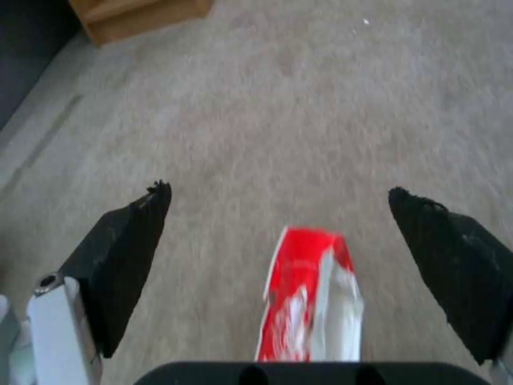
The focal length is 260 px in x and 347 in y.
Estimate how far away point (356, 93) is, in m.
0.356
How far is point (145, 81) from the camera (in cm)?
57.2
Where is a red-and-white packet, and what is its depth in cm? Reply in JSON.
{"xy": [314, 308], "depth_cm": 18.7}
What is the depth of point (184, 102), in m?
0.479
